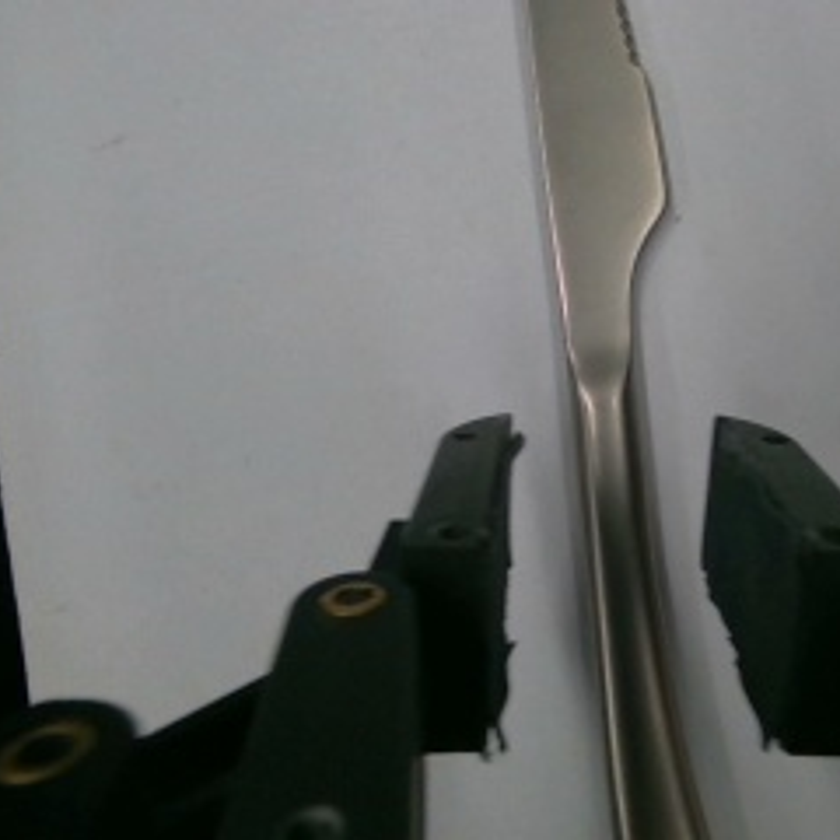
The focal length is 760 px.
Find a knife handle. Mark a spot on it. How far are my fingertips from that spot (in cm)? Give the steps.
Where the fingertips would meet: pixel (594, 464), depth ~ 11.2 cm
Knife handle: pixel (656, 799), depth ~ 12.2 cm
Ahead = object depth - fingertip depth = 12.2 - 11.2 = 1.0 cm
Right of the fingertips ~ 1.1 cm
Down from the fingertips ~ 5.5 cm
Straight-line distance = sqrt(ahead**2 + right**2 + down**2) = sqrt(1.0**2 + 1.1**2 + 5.5**2) = 5.7 cm
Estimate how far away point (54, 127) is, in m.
0.144
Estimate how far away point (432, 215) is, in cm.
13.9
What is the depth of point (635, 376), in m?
0.134
